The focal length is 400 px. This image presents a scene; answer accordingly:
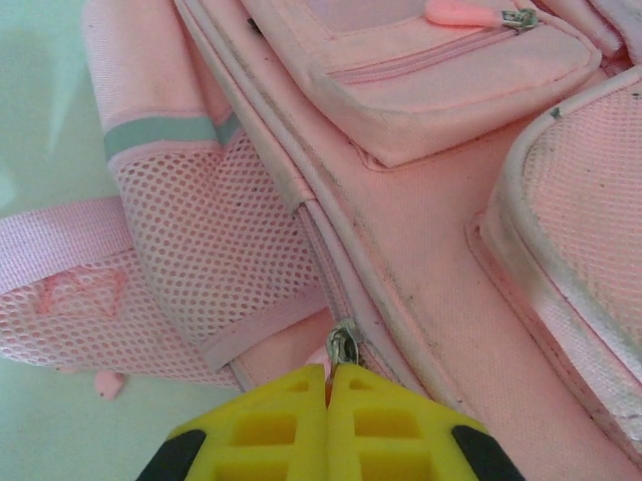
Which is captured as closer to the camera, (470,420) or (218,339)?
(470,420)

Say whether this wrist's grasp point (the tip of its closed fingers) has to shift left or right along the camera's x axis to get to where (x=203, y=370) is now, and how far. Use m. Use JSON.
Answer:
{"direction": "left", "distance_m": 0.053}

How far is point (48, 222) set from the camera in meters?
0.169

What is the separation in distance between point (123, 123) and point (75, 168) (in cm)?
5.4

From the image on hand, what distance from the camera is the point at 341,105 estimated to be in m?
0.127

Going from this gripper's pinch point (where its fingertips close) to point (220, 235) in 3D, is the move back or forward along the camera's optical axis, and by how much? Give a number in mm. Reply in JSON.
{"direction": "forward", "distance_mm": 62}

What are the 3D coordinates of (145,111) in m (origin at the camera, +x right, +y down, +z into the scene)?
(-0.071, -0.051, 0.158)

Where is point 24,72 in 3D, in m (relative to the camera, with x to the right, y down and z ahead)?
(-0.146, -0.082, 0.192)

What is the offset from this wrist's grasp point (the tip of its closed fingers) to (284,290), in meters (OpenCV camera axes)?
(-0.016, -0.015, 0.060)

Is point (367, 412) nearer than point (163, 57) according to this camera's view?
Yes

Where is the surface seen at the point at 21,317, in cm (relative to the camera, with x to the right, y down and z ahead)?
(-12.3, 3.2, 16.0)

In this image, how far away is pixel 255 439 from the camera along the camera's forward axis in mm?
71

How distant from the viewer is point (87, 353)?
16.5 centimetres

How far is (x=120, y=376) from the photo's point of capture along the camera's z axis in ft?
0.559

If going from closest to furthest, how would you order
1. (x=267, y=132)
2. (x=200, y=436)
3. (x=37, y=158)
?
(x=200, y=436)
(x=267, y=132)
(x=37, y=158)

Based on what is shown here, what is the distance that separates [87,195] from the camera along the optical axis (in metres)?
0.186

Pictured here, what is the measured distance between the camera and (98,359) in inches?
6.51

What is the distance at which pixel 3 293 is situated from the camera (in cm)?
15.6

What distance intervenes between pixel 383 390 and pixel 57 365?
0.152 metres

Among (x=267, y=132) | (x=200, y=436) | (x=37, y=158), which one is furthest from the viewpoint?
(x=37, y=158)

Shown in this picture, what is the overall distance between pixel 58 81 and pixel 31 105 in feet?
0.057

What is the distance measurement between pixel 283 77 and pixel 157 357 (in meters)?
0.125

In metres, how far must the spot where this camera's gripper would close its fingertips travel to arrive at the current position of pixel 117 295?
0.120

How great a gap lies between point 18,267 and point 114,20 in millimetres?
112

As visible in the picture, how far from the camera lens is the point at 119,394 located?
0.552ft

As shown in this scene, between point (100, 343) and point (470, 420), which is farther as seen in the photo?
point (100, 343)
